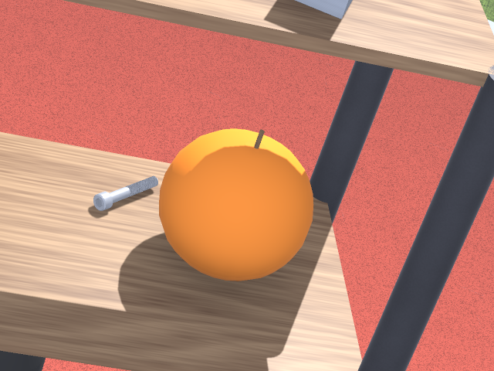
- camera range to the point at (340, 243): 11 feet
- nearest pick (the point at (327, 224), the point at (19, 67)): the point at (327, 224)
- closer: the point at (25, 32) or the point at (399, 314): the point at (399, 314)
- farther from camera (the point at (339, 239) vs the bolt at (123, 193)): the point at (339, 239)
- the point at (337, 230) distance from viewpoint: 11 feet
